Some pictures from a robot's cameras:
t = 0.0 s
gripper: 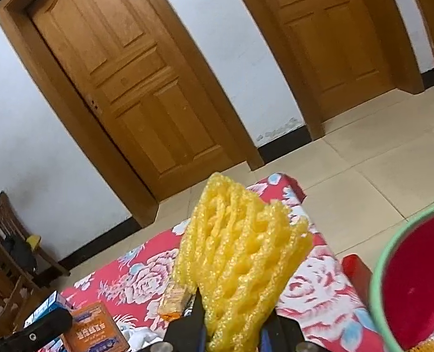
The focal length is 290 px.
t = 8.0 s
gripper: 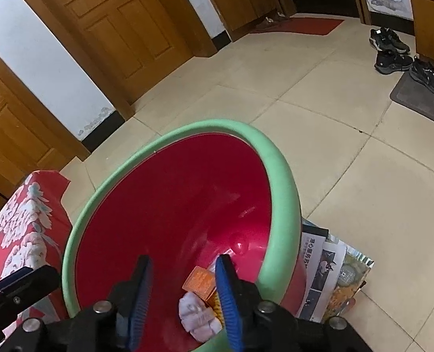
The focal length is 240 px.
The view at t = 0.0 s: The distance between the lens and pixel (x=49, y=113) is 1.66m.
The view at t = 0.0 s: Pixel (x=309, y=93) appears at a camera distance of 1.74m.
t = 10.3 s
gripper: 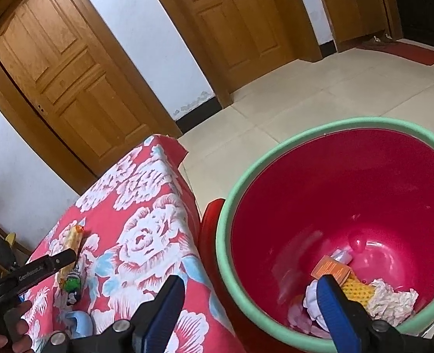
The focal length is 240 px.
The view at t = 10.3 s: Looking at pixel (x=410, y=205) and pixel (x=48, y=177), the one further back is pixel (x=48, y=177).
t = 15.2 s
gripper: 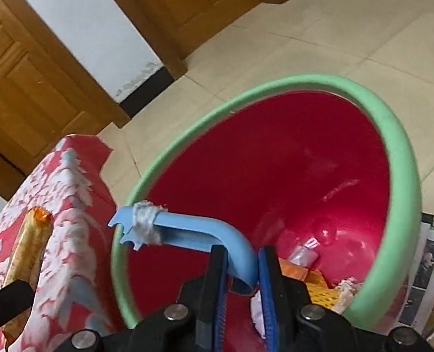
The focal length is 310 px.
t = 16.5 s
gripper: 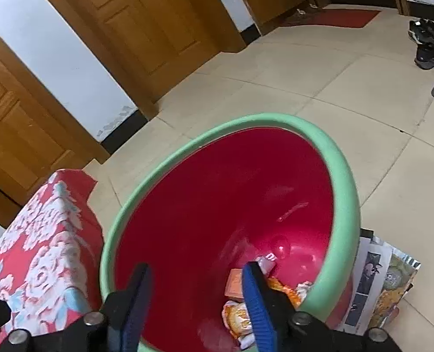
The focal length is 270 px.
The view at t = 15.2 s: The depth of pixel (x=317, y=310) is 0.08m.
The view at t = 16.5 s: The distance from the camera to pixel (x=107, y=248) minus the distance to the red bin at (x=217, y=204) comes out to -0.10m.
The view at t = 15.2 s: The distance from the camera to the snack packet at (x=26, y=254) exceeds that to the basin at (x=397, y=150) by 0.02m.
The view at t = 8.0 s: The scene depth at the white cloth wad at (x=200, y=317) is 0.29m.
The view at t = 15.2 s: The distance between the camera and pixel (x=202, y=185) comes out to 0.33m.
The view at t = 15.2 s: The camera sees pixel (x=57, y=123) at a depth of 1.81m.
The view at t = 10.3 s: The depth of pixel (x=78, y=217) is 0.40m.
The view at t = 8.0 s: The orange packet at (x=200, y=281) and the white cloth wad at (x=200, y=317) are 0.06m apart.
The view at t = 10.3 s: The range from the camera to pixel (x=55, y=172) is 1.60m.
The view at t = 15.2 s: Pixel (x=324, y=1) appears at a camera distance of 1.50m.
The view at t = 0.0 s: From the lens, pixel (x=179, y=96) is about 1.90m away.
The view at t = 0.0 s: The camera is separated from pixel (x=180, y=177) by 2.17m.
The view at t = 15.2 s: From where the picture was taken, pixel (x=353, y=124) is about 0.21m away.
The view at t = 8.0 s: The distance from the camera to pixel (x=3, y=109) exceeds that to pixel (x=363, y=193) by 0.57m.
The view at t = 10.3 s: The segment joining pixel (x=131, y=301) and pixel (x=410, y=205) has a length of 0.34m.
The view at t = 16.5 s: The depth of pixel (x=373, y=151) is 0.79m.
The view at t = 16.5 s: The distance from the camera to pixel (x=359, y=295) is 0.32m.
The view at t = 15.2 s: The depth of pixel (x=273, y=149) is 0.31m.
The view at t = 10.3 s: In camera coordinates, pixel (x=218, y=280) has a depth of 0.20m.
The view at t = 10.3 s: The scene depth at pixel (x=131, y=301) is 0.19m.
